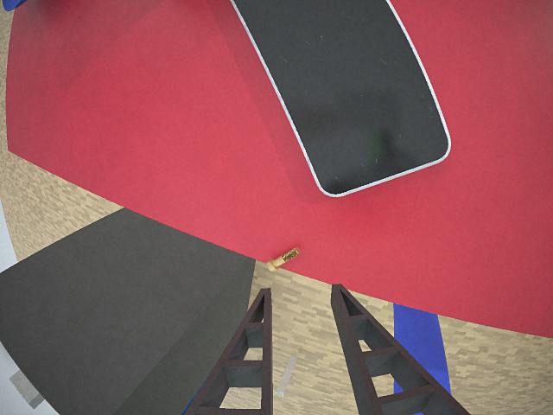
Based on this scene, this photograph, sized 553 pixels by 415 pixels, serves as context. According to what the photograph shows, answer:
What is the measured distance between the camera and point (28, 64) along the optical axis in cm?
20.4

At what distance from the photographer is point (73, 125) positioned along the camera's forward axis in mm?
200

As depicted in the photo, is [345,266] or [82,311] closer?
[345,266]

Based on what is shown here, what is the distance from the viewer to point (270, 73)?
0.13 meters

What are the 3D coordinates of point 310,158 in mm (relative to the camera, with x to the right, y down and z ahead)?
(17, -25, 136)

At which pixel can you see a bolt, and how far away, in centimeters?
[282,259], 16.4 centimeters

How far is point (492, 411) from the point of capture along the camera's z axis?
3.883 feet

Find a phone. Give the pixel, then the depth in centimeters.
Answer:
(348, 88), 11.8 centimeters

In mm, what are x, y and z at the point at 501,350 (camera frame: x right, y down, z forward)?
(1283, 815, 1038)

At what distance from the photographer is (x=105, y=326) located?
670 mm

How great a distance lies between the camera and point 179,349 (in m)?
0.73

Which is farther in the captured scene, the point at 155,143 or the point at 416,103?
the point at 155,143

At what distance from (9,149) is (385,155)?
49.3 cm

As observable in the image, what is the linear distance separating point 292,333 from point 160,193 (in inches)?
56.53

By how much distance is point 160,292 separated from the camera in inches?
34.16

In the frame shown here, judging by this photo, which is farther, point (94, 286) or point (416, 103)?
point (94, 286)

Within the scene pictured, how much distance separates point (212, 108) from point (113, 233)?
1.21 m

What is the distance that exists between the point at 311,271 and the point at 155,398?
0.81m

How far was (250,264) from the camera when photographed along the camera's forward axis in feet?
4.07
